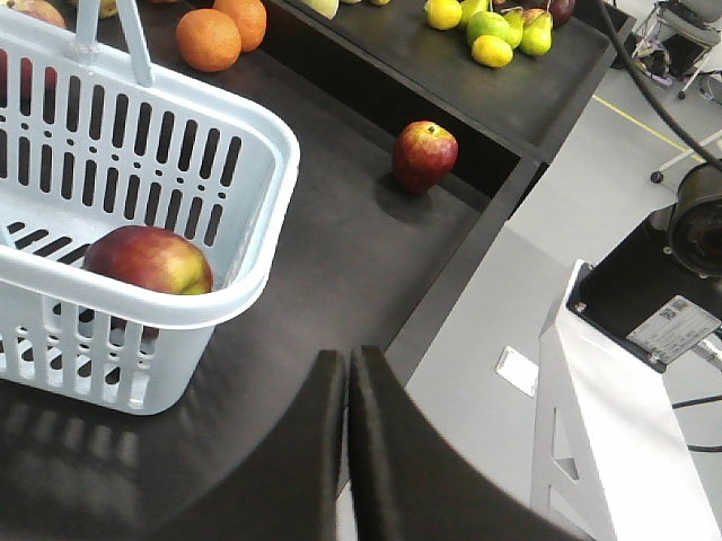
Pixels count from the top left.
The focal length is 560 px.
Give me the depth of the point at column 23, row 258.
Maybe 25 centimetres.
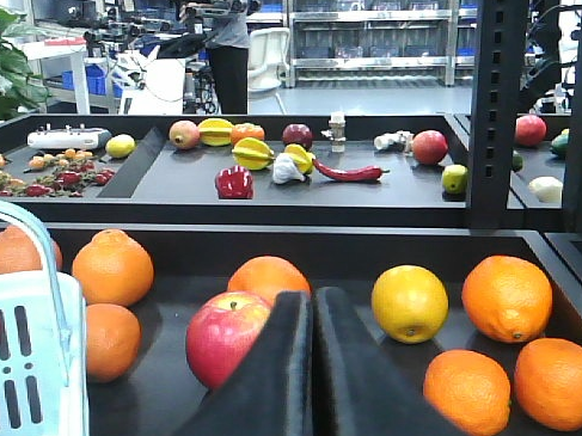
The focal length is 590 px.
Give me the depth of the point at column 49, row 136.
Maybe 149 centimetres.
